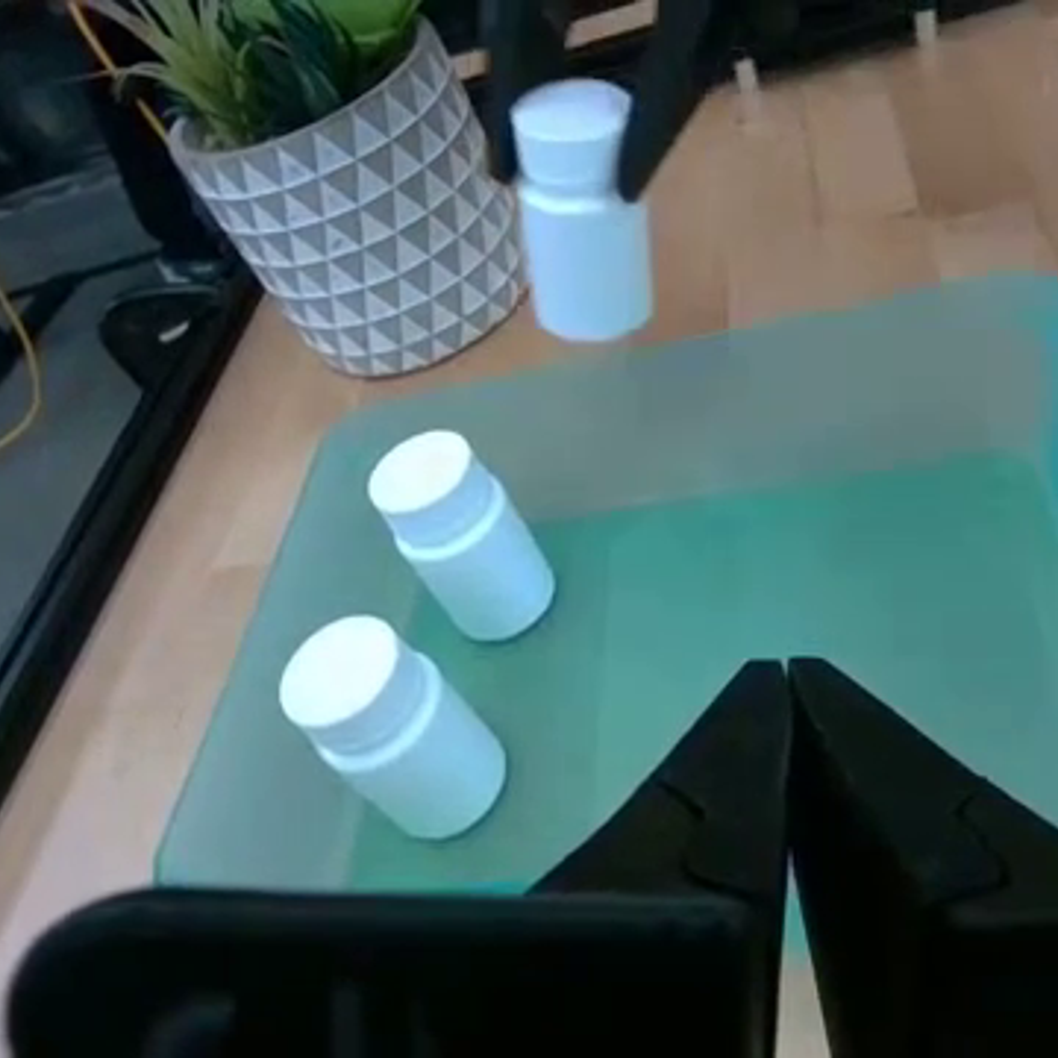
<question>Suppose the bottle seen at (401,736) stays put and the cap seen at (571,116) gets nudged away from it. Seen from the camera, does the cap seen at (571,116) slide right or left?</question>
<answer>Right.</answer>
<question>Counting sideways only, which of the bottle seen at (401,736) or the cap seen at (571,116) sits farther from the right side of the frame?</question>
<answer>The bottle.</answer>
<question>Which has less clearance from the photo's bottom edge, the cap seen at (571,116) or the bottle seen at (401,736)?</question>
<answer>The bottle.</answer>
